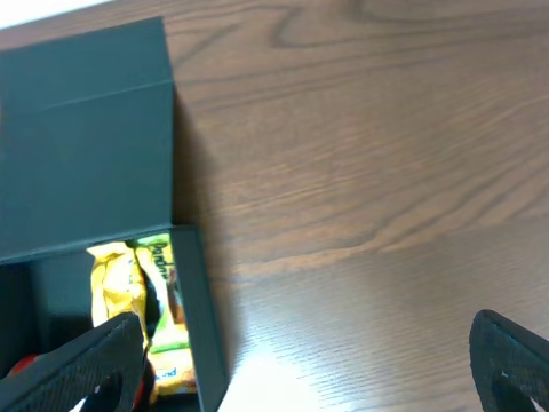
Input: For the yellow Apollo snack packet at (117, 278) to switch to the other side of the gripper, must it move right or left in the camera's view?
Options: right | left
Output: right
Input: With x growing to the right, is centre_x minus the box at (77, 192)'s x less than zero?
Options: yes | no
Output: no
